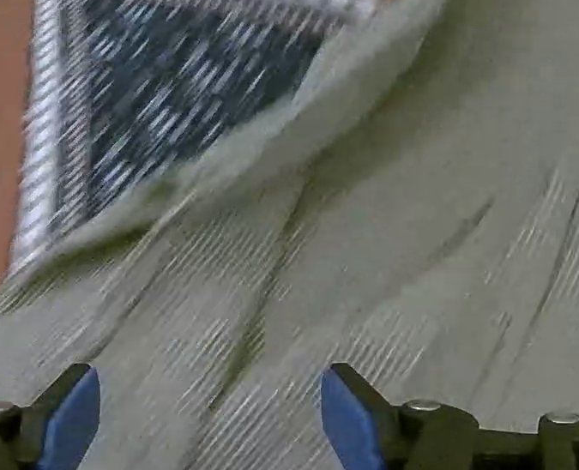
Camera-to-surface at [201, 246] range in cm?

Relative to the camera, the surface at [201, 246] sits at a depth of 32.9 cm.

How far is the surface at [575, 101] away from the surface at [467, 105] in cm?

The actual distance between the surface at [575, 101] and the surface at [467, 105] is close to 5.9 cm.

Please tell me the depth of the surface at [575, 101] as seen from the camera. (Unit: cm)

Measured from the camera, the surface at [575, 101] is 30.4 cm away.

Let me know the depth of the surface at [467, 105]. (Unit: cm)

From where the picture was taken, the surface at [467, 105] is about 32.9 cm away.

